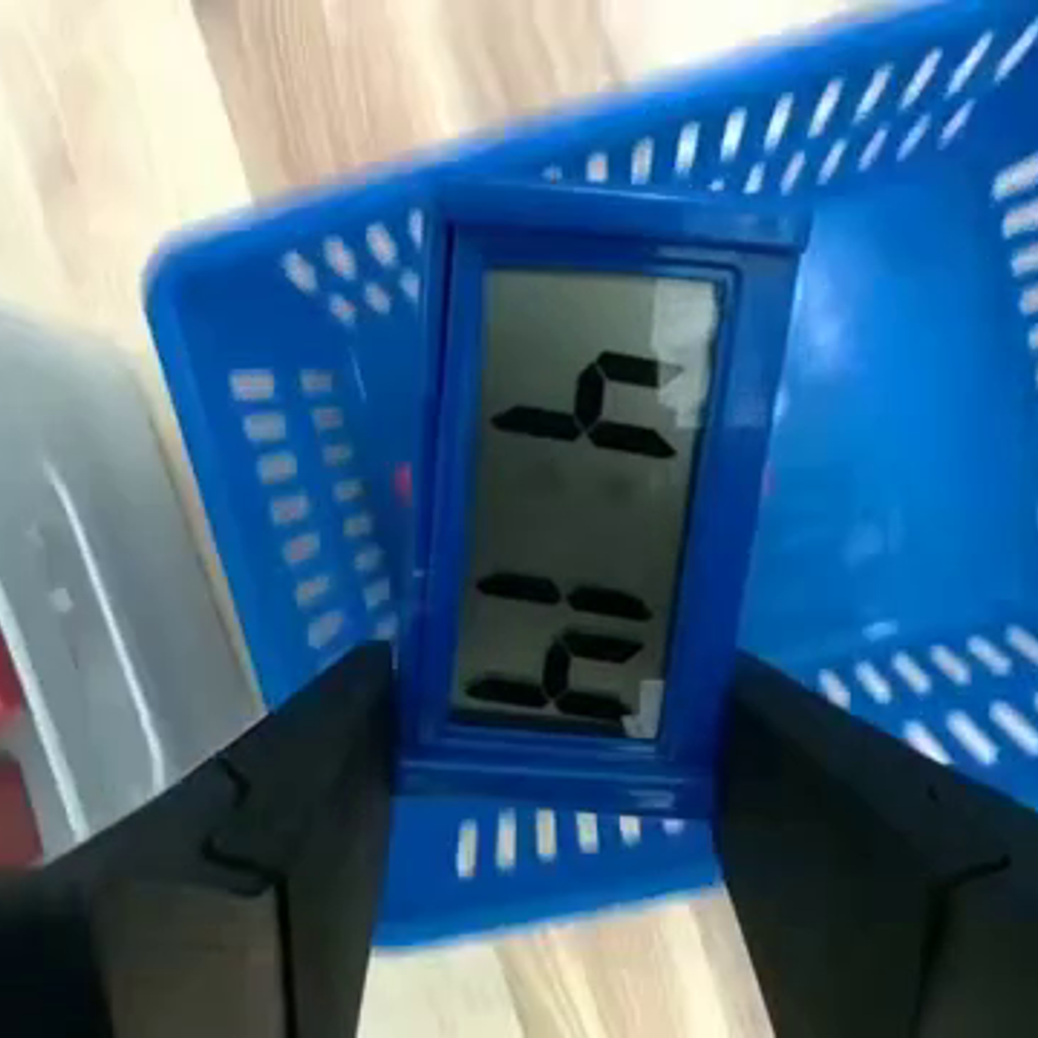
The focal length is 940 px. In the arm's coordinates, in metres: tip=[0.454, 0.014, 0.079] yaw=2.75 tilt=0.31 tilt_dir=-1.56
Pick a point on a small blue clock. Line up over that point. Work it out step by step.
Small blue clock: at (589, 520)
Spot straight below the gripper: (549, 684)
Gap right in the picture ≈ 0.003 m
Gap up in the picture ≈ 0.021 m
Picture right, in the arm's axes = (cos(yaw), sin(yaw)) = (cos(2.75), sin(2.75)) = (-0.924, 0.382)
Picture up, in the arm's axes = (-sin(yaw), cos(yaw)) = (-0.382, -0.924)
Move = gap right × picture right + gap up × picture up = 0.003 × (-0.924, 0.382) + 0.021 × (-0.382, -0.924) = (-0.011, -0.018) m
Goal = tip + move = (0.454, 0.014) + (-0.011, -0.018) = (0.443, -0.004) m
Length of the move = √((-0.011)² + (-0.018)²) = 0.021 m
Lined up to begin with (within 0.02 m)? 0.021 ≥ 0.02, so no
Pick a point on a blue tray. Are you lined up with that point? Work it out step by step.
Blue tray: at (1036, 433)
Spot straight below the gripper: (549, 684)
Gap right in the picture ≈ 0.088 m
Gap up in the picture ≈ 0.031 m
Picture right, in the arm's axes = (cos(yaw), sin(yaw)) = (cos(2.75), sin(2.75)) = (-0.924, 0.382)
Picture up, in the arm's axes = (-sin(yaw), cos(yaw)) = (-0.382, -0.924)
Move = gap right × picture right + gap up × picture up = 0.088 × (-0.924, 0.382) + 0.031 × (-0.382, -0.924) = (-0.093, 0.005) m
Goal = tip + move = (0.454, 0.014) + (-0.093, 0.005) = (0.361, 0.019) m
Length of the move = √((-0.093)² + 0.005²) = 0.093 m
Lined up (within 0.02 m)? 0.093 ≥ 0.02, so no
